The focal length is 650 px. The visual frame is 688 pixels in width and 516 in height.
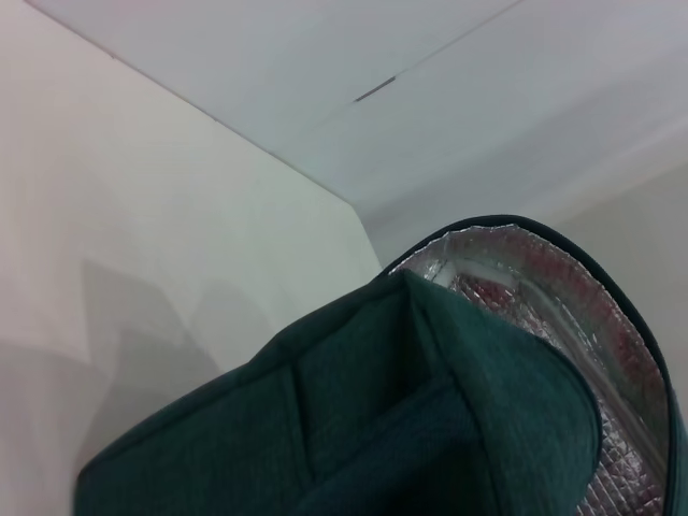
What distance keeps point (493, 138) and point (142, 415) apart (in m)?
0.66

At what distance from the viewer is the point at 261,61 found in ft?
1.68

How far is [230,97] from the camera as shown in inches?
21.36

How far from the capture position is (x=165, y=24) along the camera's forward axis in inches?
17.10

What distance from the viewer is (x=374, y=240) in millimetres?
1068

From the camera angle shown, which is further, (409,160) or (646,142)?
(646,142)

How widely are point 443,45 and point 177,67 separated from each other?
0.24 m

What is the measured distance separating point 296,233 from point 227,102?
14.3 cm

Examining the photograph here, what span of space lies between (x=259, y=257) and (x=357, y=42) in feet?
0.63

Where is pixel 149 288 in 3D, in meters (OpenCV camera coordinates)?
(-0.104, 0.015, 0.363)

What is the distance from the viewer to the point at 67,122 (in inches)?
14.18

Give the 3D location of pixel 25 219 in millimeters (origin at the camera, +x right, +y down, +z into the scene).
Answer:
(-139, -18, 295)

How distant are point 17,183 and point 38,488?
0.451ft

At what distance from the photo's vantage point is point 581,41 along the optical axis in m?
0.68

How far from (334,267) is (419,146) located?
19.6 cm

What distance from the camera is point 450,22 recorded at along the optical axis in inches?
21.95

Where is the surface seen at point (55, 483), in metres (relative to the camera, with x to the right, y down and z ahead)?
(-0.106, 0.084, 0.248)

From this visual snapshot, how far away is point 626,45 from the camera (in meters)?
0.73

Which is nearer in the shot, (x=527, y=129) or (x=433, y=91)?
(x=433, y=91)

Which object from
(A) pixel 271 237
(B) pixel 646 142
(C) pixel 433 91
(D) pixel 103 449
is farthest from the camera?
(B) pixel 646 142

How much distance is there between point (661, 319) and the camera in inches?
56.14

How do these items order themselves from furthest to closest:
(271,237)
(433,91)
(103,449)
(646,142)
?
(646,142), (433,91), (271,237), (103,449)

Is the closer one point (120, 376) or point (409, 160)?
point (120, 376)
